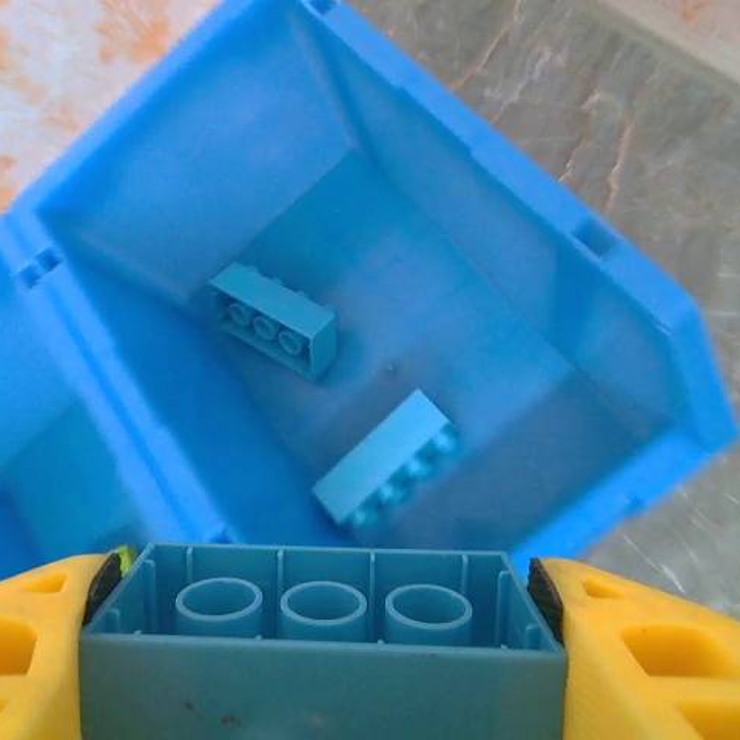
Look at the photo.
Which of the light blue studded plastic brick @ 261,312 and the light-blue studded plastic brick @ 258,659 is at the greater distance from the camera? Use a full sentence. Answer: Between the light blue studded plastic brick @ 261,312 and the light-blue studded plastic brick @ 258,659, the object deeper in the scene is the light blue studded plastic brick.
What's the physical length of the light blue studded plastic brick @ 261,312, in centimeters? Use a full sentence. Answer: The longest visible dimension of the light blue studded plastic brick @ 261,312 is 7.1 cm.
